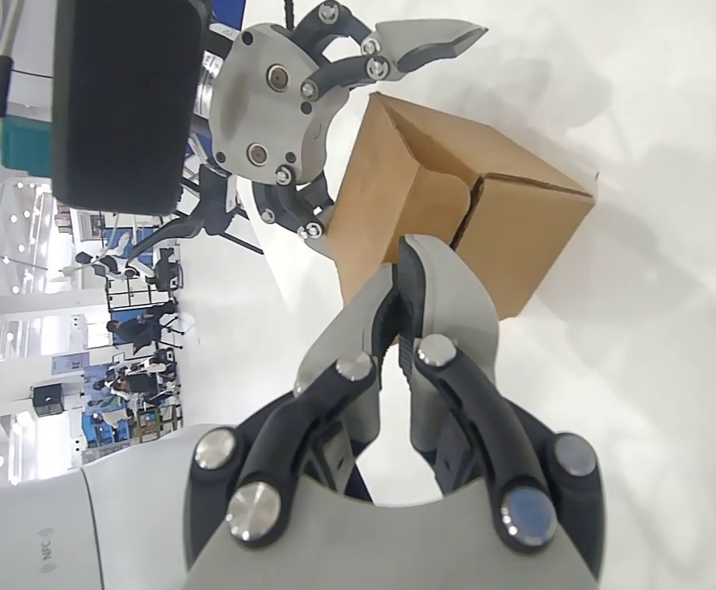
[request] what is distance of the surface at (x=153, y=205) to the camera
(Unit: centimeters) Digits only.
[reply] 11.3
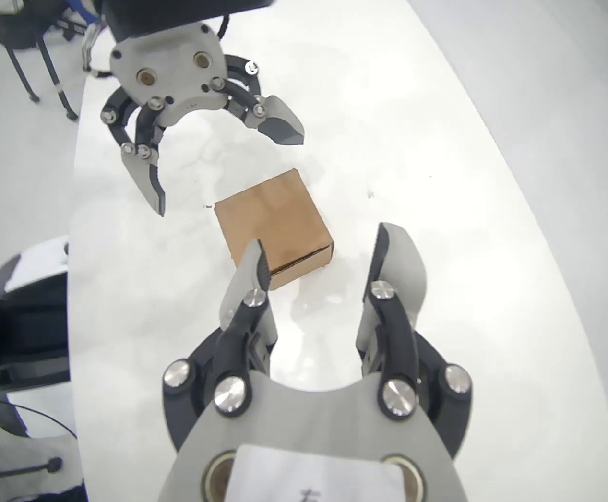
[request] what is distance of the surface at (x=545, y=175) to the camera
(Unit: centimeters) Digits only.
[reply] 91.2
